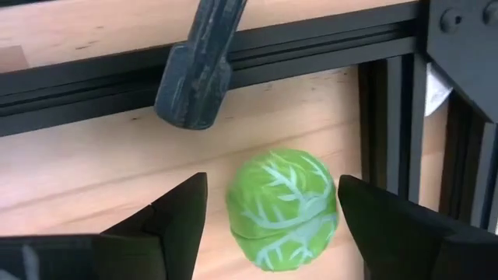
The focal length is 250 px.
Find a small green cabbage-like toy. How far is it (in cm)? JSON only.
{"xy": [281, 194], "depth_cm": 9.7}
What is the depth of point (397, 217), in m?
0.07
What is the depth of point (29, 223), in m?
0.12
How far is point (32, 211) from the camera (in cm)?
12.2
